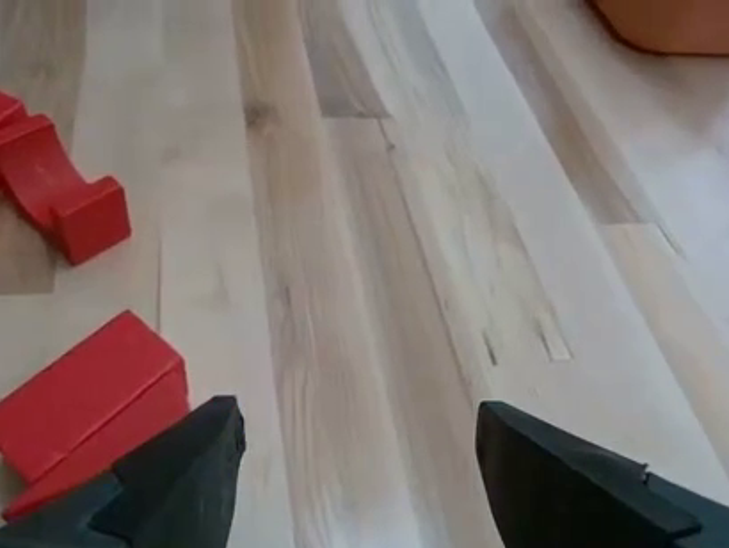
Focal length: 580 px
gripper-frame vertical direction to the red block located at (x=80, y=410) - down
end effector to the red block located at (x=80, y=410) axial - 6 cm
